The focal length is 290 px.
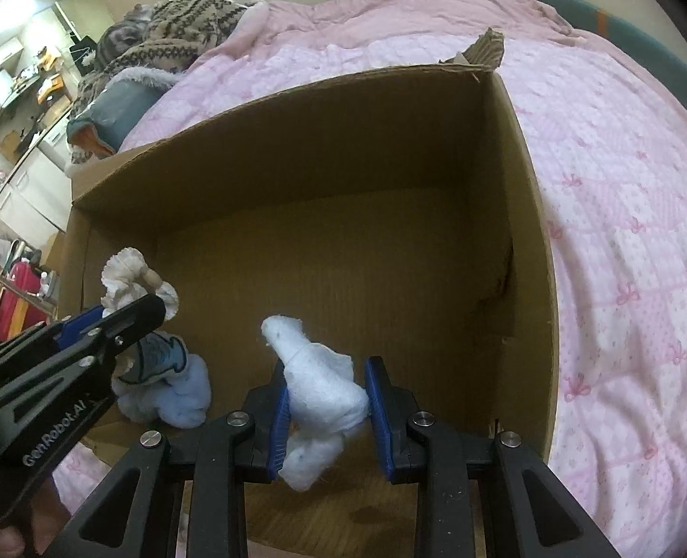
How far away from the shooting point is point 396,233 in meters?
0.181

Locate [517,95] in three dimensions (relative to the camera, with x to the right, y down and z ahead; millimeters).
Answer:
(253, -266, 299)

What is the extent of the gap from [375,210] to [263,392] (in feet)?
0.444

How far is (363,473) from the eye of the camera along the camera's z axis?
0.142 m

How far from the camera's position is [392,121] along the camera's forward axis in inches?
4.53

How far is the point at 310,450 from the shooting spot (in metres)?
0.097

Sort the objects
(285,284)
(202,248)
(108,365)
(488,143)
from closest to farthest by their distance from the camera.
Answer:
1. (108,365)
2. (488,143)
3. (285,284)
4. (202,248)

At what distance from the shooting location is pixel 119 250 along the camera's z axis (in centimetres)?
19.4

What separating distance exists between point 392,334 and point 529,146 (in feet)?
0.853

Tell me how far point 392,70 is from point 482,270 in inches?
4.38

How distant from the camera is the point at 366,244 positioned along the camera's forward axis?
0.607 ft

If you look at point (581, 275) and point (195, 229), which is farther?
point (195, 229)

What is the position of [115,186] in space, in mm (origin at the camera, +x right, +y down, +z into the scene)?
(-148, -63, 140)

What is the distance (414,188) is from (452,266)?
0.056 m

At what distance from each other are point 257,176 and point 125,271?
0.306ft

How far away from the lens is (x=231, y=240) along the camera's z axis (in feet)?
0.701

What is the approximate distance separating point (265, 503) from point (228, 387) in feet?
0.344

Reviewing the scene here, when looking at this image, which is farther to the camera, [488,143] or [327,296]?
[327,296]

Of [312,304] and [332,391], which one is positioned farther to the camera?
[312,304]

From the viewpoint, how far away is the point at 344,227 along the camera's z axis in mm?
190

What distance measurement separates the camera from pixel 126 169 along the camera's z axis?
12.6 centimetres

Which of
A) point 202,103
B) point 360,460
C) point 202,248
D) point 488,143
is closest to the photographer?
point 488,143

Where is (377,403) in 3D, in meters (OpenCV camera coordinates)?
(0.011, 0.040, 0.087)
